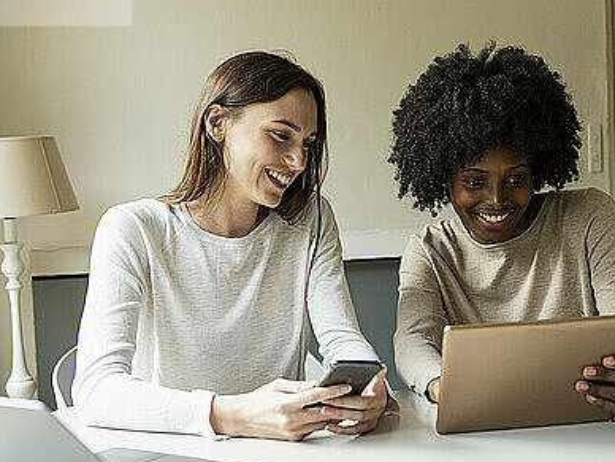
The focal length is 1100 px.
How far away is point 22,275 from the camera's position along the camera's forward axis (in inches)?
125

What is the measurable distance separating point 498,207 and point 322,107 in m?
0.39

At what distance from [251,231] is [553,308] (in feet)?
1.97

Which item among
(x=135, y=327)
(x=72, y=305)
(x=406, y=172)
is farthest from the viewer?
(x=72, y=305)

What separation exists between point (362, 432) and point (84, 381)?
46cm

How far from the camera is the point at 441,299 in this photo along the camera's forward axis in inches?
82.9

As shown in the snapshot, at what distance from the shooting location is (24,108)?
319cm

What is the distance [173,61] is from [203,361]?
1.46m

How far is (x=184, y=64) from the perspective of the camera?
10.7 ft

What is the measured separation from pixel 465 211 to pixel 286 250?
0.35m

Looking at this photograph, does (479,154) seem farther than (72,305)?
No

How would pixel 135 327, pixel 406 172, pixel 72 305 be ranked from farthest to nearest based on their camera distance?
1. pixel 72 305
2. pixel 406 172
3. pixel 135 327

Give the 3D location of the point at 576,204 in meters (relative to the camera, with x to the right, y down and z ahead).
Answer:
(0.54, -0.05, 2.17)

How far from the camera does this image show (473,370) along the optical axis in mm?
1601

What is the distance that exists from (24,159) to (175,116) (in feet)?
1.85

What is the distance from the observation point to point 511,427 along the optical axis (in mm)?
1671

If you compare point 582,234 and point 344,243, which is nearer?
point 582,234

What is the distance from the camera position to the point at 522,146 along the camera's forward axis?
2.11m

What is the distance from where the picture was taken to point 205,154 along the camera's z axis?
2066mm

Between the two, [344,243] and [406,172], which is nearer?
[406,172]

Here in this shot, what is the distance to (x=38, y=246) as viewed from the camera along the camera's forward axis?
321 centimetres

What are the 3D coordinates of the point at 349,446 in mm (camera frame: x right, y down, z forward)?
(60, 309, 1579)

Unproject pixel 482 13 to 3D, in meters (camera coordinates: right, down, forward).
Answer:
(0.54, -0.67, 3.37)
